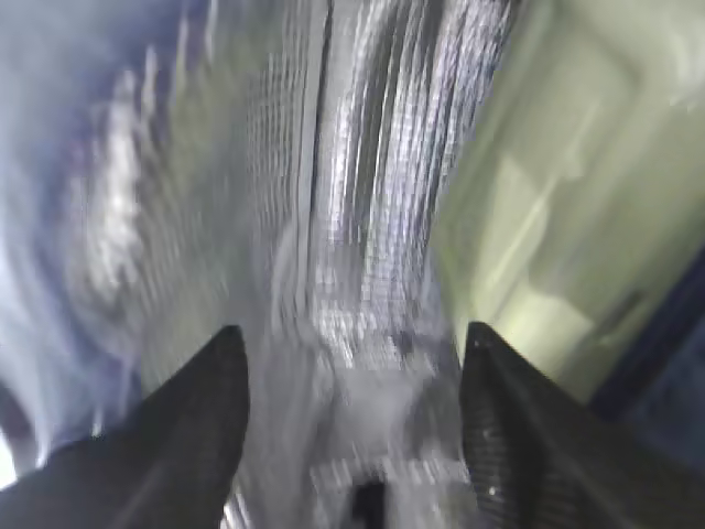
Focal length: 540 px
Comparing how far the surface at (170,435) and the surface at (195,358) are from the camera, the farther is the surface at (195,358).
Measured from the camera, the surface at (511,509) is 0.09 m away.
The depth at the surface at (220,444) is 0.10 m.
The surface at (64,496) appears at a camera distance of 0.06 m.
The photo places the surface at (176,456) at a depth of 0.07 m.
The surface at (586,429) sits 0.08 m from the camera.
